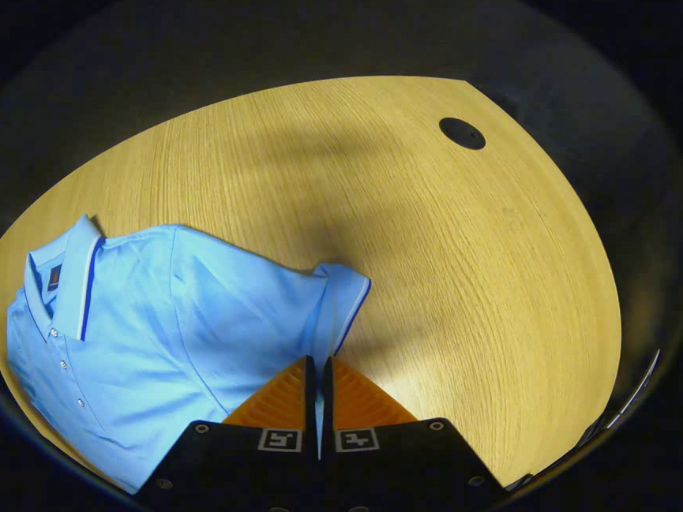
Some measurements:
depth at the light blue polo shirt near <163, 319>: 13.4 cm
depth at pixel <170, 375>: 12.1 cm
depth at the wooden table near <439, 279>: 15.6 cm
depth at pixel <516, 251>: 16.8 cm
